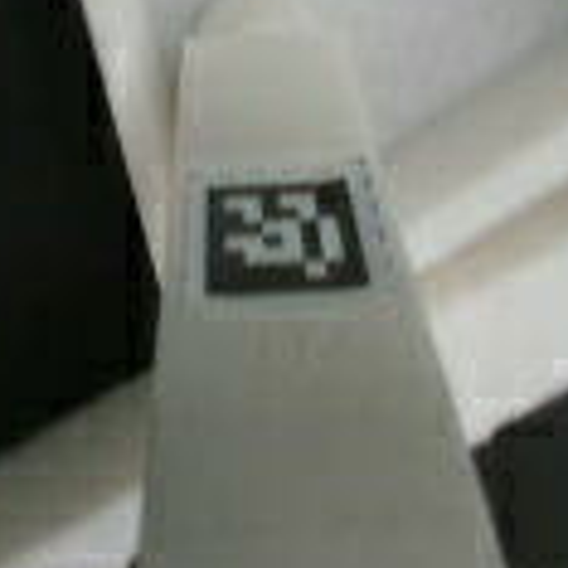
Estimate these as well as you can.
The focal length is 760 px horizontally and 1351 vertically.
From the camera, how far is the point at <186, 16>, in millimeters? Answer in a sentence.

Relative to the camera, the point at <186, 16> sits at a depth of 174mm.

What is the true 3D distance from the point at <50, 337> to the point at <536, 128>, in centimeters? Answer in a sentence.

The point at <536, 128> lies at a distance from the point at <50, 337> of about 11.8cm.

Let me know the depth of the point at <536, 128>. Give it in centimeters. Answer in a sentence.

The point at <536, 128> has a depth from the camera of 17.0cm.

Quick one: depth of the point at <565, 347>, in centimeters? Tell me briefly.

The point at <565, 347> is at a depth of 17.7cm.

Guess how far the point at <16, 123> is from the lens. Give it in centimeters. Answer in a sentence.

Relative to the camera, the point at <16, 123> sits at a depth of 17.7cm.

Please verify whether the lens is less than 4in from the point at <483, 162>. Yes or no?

no

